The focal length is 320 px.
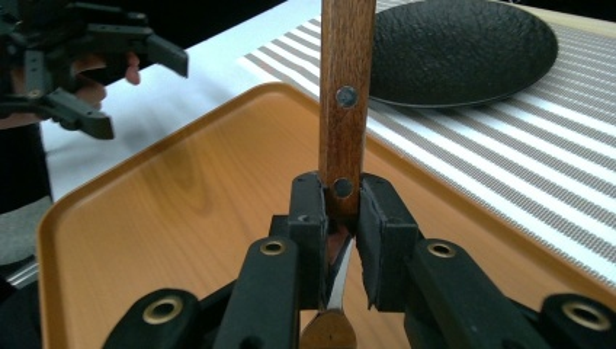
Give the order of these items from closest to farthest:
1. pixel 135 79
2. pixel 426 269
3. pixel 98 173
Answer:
pixel 426 269, pixel 135 79, pixel 98 173

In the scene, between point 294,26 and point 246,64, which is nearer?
point 246,64

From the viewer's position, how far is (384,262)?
7.4cm

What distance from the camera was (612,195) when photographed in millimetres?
203

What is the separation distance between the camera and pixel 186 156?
0.31 meters

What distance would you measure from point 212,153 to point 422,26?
10.97 inches

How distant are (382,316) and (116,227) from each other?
22.5 cm

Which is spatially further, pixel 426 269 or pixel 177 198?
pixel 177 198

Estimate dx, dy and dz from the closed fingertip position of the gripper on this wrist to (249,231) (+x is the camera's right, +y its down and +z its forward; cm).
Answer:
(-5.2, 3.4, 12.4)

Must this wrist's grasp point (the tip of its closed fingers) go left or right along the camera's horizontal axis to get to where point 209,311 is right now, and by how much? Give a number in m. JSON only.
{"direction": "left", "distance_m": 0.028}

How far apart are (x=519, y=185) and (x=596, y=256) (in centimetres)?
5.9

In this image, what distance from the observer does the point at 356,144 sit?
85mm

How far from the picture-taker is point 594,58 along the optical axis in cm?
29.4

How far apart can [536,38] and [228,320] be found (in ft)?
1.21

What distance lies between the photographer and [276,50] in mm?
425

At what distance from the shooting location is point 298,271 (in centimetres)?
6.3

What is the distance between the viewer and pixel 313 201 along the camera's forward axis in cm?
8.2

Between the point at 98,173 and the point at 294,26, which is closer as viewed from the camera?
the point at 98,173

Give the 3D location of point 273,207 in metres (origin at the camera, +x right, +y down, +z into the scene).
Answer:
(-0.026, 0.025, 0.247)

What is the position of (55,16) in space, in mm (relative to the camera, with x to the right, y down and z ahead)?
(-199, -126, 248)

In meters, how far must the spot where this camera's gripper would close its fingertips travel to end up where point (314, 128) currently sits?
0.19

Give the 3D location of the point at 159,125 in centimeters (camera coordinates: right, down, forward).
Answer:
(-16.9, -5.7, 36.1)

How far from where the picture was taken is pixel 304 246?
0.07 meters

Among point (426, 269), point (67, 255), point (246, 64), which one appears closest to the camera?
point (426, 269)

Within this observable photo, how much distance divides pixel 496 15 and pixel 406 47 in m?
0.10

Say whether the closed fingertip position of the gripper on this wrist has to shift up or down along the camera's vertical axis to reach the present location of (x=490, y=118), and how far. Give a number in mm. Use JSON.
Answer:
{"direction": "up", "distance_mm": 57}

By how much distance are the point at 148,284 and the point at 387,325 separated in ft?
0.54
